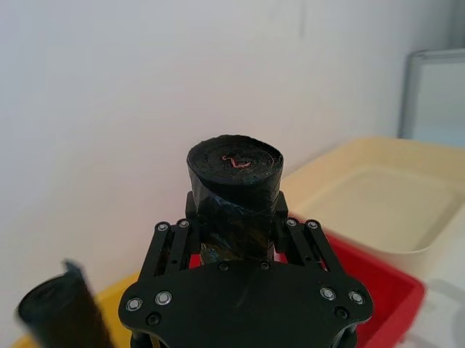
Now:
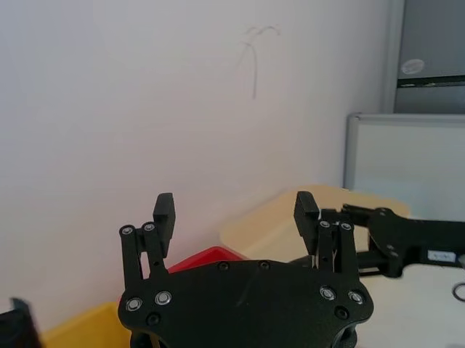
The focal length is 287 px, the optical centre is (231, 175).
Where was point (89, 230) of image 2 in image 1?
[166, 169]
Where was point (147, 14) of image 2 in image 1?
out of view
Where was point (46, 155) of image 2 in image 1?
[122, 89]
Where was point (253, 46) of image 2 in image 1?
out of view
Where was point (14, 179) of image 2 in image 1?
[96, 113]
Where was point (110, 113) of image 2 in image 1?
[183, 42]
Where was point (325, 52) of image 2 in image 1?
out of view
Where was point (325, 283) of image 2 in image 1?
on the gripper
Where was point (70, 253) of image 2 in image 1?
[150, 191]
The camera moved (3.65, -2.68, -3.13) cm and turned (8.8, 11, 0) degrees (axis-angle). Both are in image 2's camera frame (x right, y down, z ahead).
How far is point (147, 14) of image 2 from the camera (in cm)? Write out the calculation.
Same point in image 1: out of view, so can't triangulate
Depth ≈ 40.3 cm
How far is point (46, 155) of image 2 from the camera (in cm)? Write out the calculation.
Same point in image 1: (122, 89)
Lens distortion: small
With the camera's turn undone = (122, 89) rotated by (-8.8, -11, 0) degrees = (58, 129)
Disparity in y = 129 - 155 = -26 px
Pixels from centre = 129 - 175 = -46 px
Depth = (focal length × move down - pixels from centre × move ahead) / disparity = (287 × (-2.68) - (-46) × (-3.13)) / (-26) = (-769.16 - 143.98) / (-26) = -913.14 / (-26) = 35.1 cm
